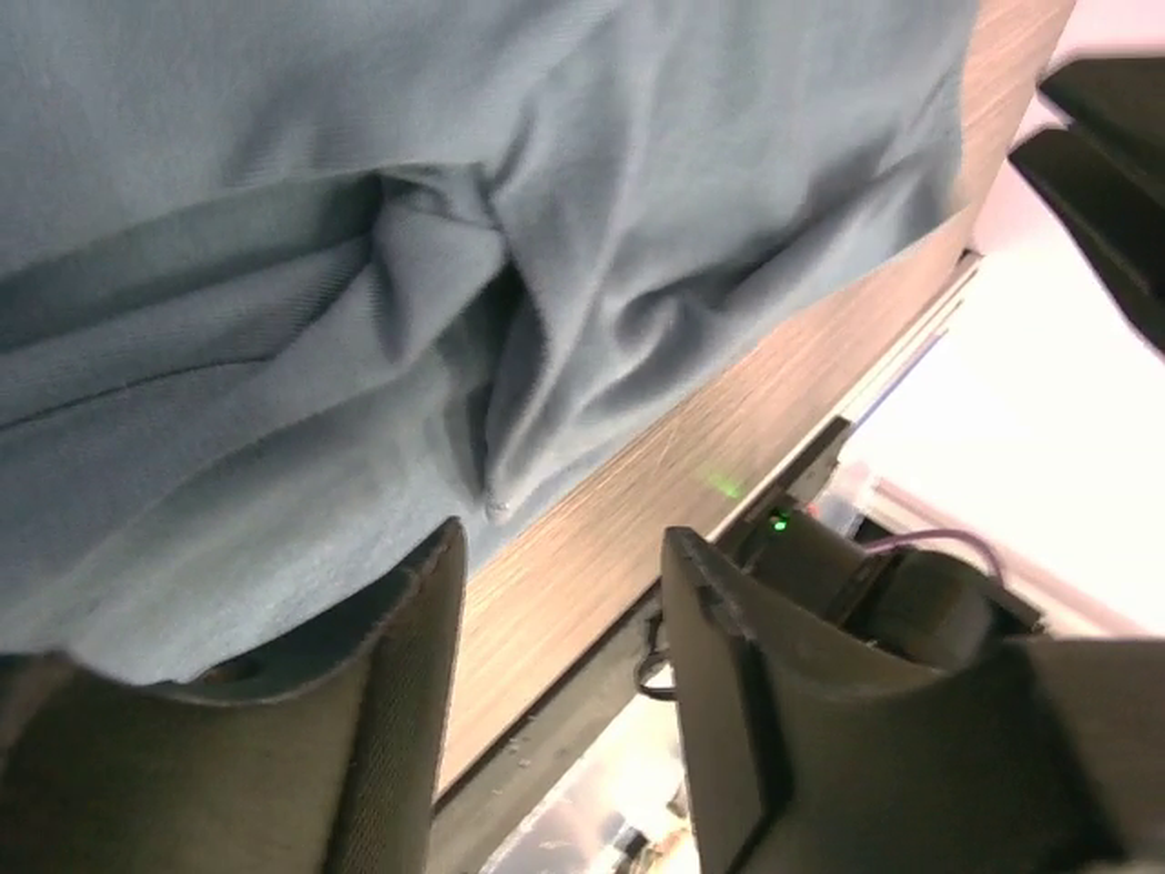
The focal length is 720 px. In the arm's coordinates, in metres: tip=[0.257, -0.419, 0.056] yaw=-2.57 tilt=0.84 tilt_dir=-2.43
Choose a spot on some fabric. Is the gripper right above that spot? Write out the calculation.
Fabric: pixel (357, 268)
Spot straight below the gripper: (503, 483)
Offset right in the image ≈ -0.017 m
Offset up in the image ≈ 0.057 m
Image right, in the arm's axes = (cos(yaw), sin(yaw)) = (cos(-2.57), sin(-2.57)) = (-0.841, -0.541)
Image up, in the arm's axes = (-sin(yaw), cos(yaw)) = (0.541, -0.841)
Move = offset right * image right + offset up * image up = -0.017 * (-0.841, -0.541) + 0.057 * (0.541, -0.841) = (0.045, -0.039) m
Target = tip + move = (0.257, -0.419) + (0.045, -0.039) = (0.302, -0.458) m
Length of the move = sqrt(0.045^2 + (-0.039)^2) = 0.060 m
Lined up (within 0.02 m)? 0.060 >= 0.02, so no
